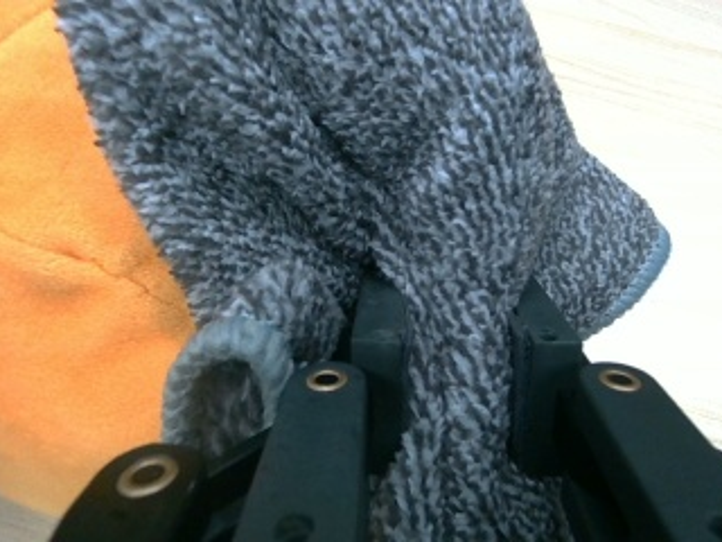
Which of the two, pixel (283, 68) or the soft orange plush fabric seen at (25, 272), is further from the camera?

the soft orange plush fabric seen at (25, 272)

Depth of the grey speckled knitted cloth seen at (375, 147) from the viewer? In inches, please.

approximately 3.3 in

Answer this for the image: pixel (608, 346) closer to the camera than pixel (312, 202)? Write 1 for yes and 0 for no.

0

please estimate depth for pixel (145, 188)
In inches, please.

approximately 3.1 in

